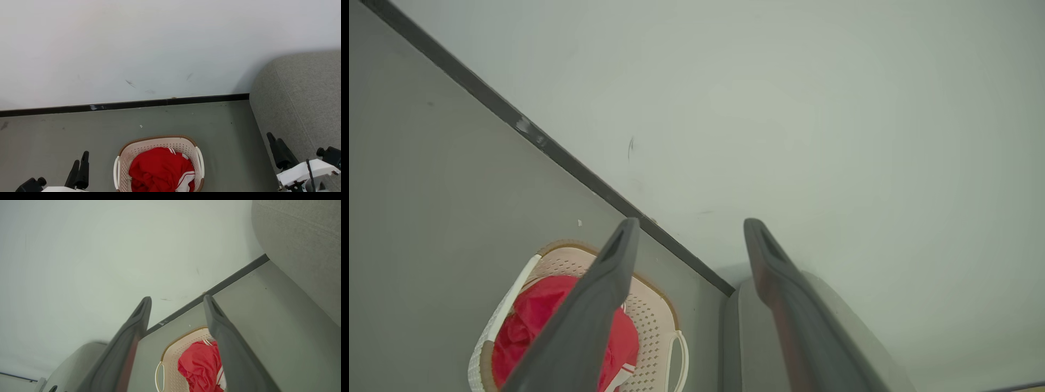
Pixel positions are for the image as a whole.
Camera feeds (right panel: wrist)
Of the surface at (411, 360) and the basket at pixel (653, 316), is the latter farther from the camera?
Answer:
Yes
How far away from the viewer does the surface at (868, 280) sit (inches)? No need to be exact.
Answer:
31 inches or so.
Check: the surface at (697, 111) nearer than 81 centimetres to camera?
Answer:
Yes
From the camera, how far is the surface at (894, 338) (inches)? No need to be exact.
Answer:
The surface at (894, 338) sits about 39 inches away.
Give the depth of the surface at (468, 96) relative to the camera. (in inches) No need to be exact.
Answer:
That's 21 inches.
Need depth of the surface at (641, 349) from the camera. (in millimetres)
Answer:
Somewhere near 494 millimetres.
